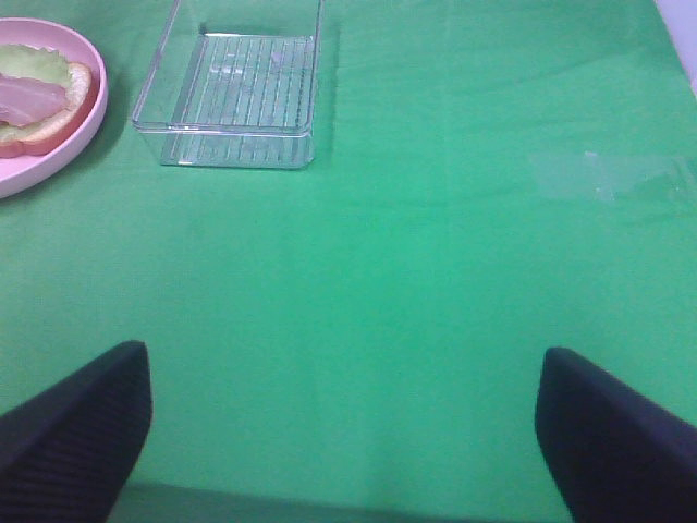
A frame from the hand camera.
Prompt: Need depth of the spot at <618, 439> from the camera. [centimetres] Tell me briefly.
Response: The spot at <618, 439> appears at a camera distance of 9 cm.

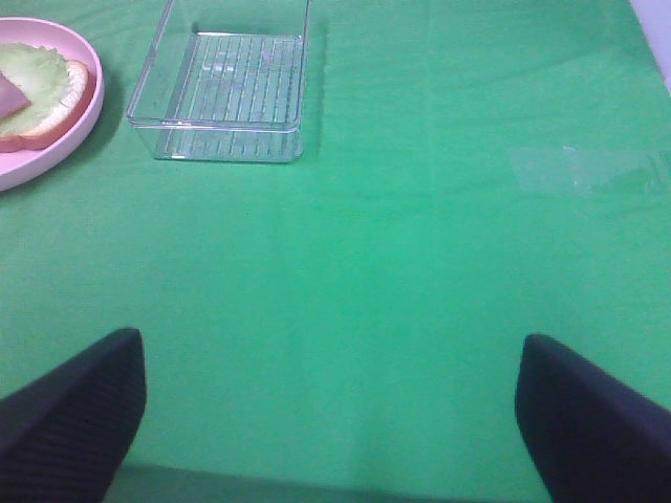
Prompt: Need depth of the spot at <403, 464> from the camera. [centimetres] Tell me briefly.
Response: The spot at <403, 464> appears at a camera distance of 30 cm.

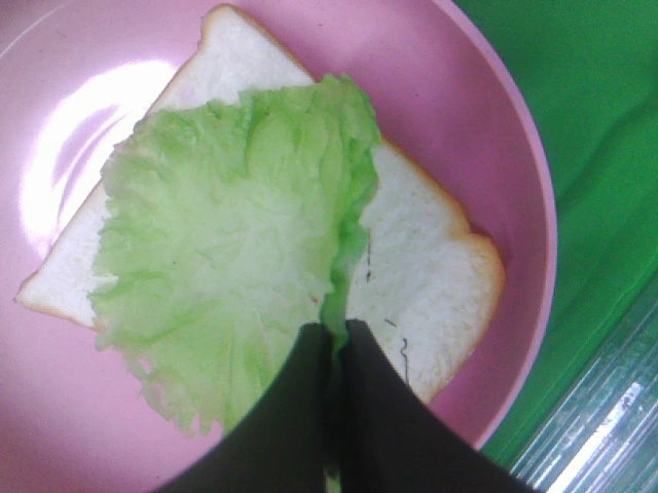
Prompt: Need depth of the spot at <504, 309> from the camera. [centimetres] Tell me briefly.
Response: The spot at <504, 309> appears at a camera distance of 17 cm.

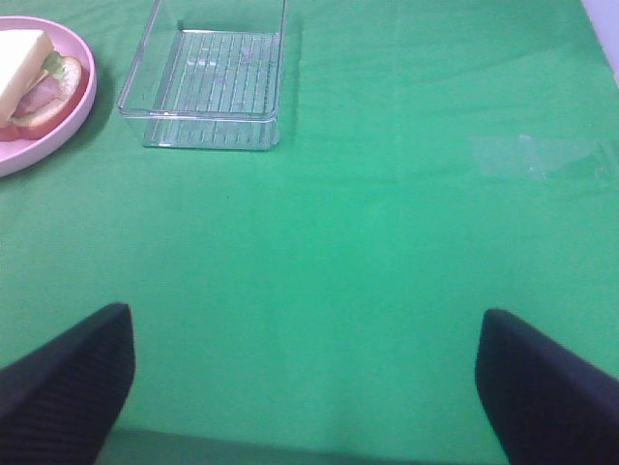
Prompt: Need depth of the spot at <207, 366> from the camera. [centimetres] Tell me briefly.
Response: The spot at <207, 366> appears at a camera distance of 32 cm.

